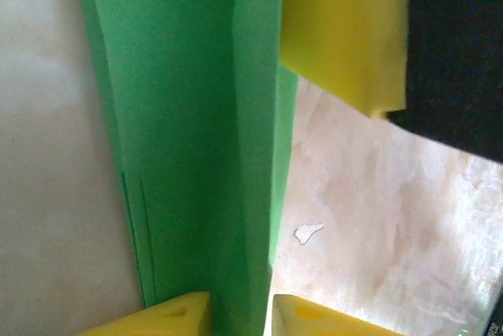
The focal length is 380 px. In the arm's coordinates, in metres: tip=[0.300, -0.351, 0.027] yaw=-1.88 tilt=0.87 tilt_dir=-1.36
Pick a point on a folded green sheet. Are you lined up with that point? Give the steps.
Folded green sheet: pixel (188, 115)
Spot straight below the gripper: (241, 312)
Offset right in the image ~ -0.014 m
Offset up in the image ~ 0.048 m
Image right, in the arm's axes = (cos(yaw), sin(yaw)) = (cos(-1.88), sin(-1.88)) = (-0.304, -0.953)
Image up, in the arm's axes = (-sin(yaw), cos(yaw)) = (0.953, -0.304)
Move = offset right * image right + offset up * image up = -0.014 * (-0.304, -0.953) + 0.048 * (0.953, -0.304) = (0.050, -0.001) m
Target = tip + move = (0.300, -0.351) + (0.050, -0.001) = (0.350, -0.352) m
Distance to move = sqrt(0.050**2 + (-0.001)**2) = 0.050 m
Lined up (within 0.02 m)? 0.050 >= 0.02, so no
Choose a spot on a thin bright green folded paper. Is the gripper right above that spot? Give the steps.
Thin bright green folded paper: pixel (188, 134)
Spot straight below the gripper: (241, 312)
Offset right in the image ~ -0.014 m
Offset up in the image ~ 0.044 m
Image right, in the arm's axes = (cos(yaw), sin(yaw)) = (cos(-1.88), sin(-1.88)) = (-0.304, -0.953)
Image up, in the arm's axes = (-sin(yaw), cos(yaw)) = (0.953, -0.304)
Move = offset right * image right + offset up * image up = -0.014 * (-0.304, -0.953) + 0.044 * (0.953, -0.304) = (0.046, 0.000) m
Target = tip + move = (0.300, -0.351) + (0.046, 0.000) = (0.346, -0.351) m
Distance to move = sqrt(0.046**2 + 0.000**2) = 0.046 m
Lined up (within 0.02 m)? 0.046 >= 0.02, so no
